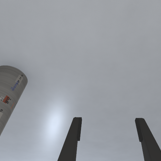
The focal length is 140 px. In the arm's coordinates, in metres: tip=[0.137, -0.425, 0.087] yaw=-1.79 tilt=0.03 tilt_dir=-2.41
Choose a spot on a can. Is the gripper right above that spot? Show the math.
Can: at (1, 101)
Where the gripper would land: (103, 53)
Offset right in the picture ≈ -0.135 m
Offset up in the picture ≈ -0.030 m
Picture right, in the arm's axes = (cos(yaw), sin(yaw)) = (cos(-1.79), sin(-1.79)) = (-0.217, -0.976)
Picture up, in the arm's axes = (-sin(yaw), cos(yaw)) = (0.976, -0.217)
Move = offset right * picture right + offset up * picture up = -0.135 * (-0.217, -0.976) + (-0.030) * (0.976, -0.217) = (0.000, 0.138) m
New position = tip + move = (0.137, -0.425) + (0.000, 0.138) = (0.137, -0.287) m
Length of the move = sqrt(0.000^2 + 0.138^2) = 0.138 m
Lined up (within 0.02 m)? 0.138 >= 0.02, so no
